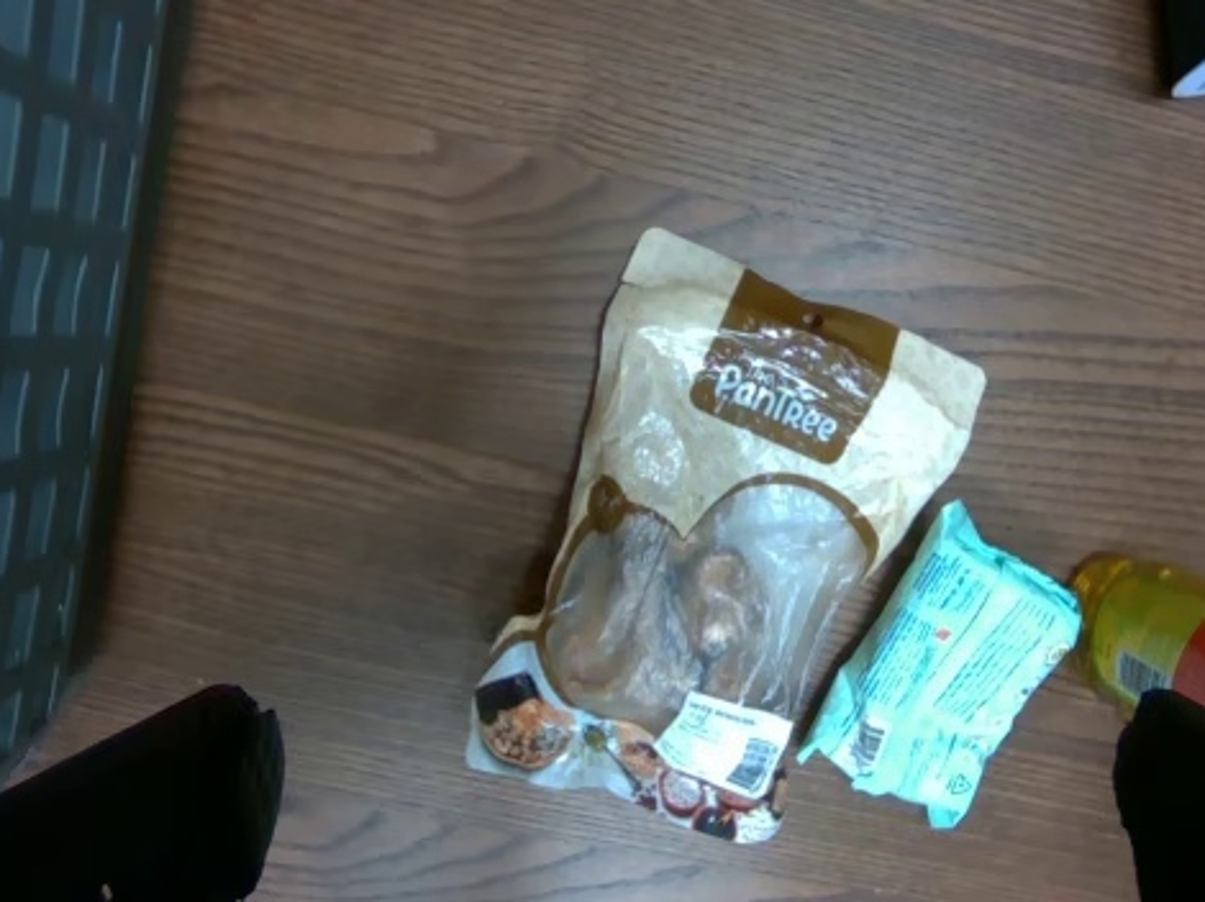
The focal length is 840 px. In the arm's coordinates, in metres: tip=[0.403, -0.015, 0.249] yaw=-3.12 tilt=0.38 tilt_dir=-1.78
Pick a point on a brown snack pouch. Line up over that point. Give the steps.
Brown snack pouch: pixel (783, 413)
Going straight down, the gripper lands at: (614, 482)
Gap right in the picture ~ 0.069 m
Gap up in the picture ~ 0.026 m
Picture right, in the arm's axes = (cos(yaw), sin(yaw)) = (cos(-3.12), sin(-3.12)) = (-1.000, -0.022)
Picture up, in the arm's axes = (-sin(yaw), cos(yaw)) = (0.022, -1.000)
Move = gap right * picture right + gap up * picture up = 0.069 * (-1.000, -0.022) + 0.026 * (0.022, -1.000) = (-0.068, -0.028) m
Target = tip + move = (0.403, -0.015) + (-0.068, -0.028) = (0.335, -0.043) m
Length of the move = sqrt((-0.068)**2 + (-0.028)**2) = 0.074 m
Lined up before moving (within 0.02 m)? 0.074 >= 0.02, so no
